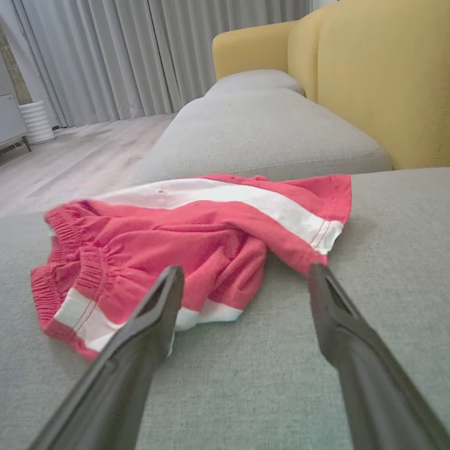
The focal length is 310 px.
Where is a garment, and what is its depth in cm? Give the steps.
Position in the image: (203, 224)
Endpoints: (32, 292), (349, 213)
Span in pixels = √((349 − 32)² + (292 − 213)²) = 327 px
Real span ≈ 27.0 cm
Distance = focal length × real span ÷ span in pixels = 310 × 27.0 ÷ 327 = 25.6 cm
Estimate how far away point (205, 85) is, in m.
3.376
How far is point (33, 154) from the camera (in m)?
2.640
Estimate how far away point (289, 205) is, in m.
0.267
